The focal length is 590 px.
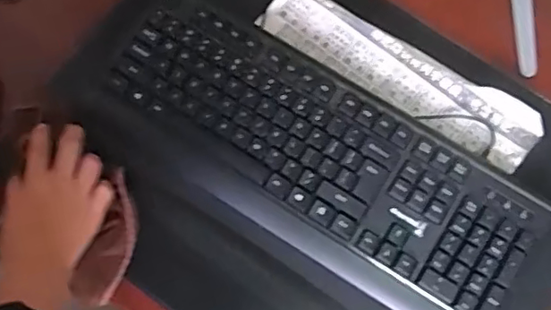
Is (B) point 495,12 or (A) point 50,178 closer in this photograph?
(A) point 50,178

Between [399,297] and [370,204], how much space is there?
0.290ft

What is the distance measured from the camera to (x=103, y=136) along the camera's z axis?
1.906 ft

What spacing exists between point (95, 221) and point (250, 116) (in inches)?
6.77

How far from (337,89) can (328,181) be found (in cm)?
9.0

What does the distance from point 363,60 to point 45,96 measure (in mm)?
320

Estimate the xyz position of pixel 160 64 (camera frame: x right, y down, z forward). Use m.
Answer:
(-0.112, -0.088, 0.579)

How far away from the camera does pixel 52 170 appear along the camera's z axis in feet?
1.785

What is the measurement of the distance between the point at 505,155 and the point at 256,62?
258mm

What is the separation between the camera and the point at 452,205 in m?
0.539

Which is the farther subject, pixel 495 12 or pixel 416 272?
pixel 495 12

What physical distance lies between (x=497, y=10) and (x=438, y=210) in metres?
0.234

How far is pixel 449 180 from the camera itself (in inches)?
21.43

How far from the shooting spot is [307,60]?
22.49 inches

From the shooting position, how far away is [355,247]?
543mm

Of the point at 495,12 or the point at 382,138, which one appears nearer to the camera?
the point at 382,138

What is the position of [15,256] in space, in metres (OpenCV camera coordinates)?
(-0.225, 0.088, 0.525)

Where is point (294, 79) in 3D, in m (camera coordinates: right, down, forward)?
(0.019, -0.073, 0.569)

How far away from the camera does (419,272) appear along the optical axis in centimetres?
53.5

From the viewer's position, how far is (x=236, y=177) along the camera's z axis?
562 millimetres

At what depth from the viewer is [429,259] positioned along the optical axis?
0.535 meters
